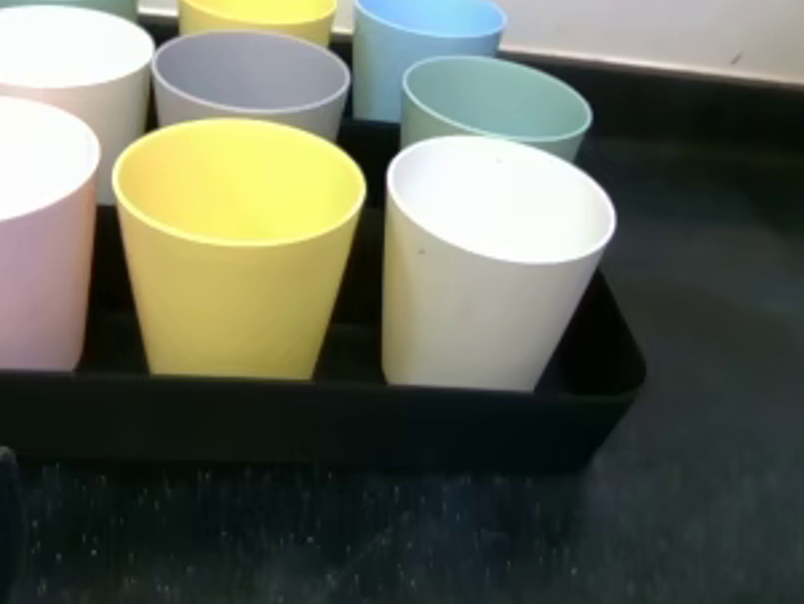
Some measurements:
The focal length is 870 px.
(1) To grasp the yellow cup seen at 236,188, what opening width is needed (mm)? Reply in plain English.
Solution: It's about 66 millimeters across.
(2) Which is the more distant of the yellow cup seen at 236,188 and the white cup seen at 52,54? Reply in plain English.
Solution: It's the white cup.
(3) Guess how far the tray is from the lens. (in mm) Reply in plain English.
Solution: 269 millimeters or so.
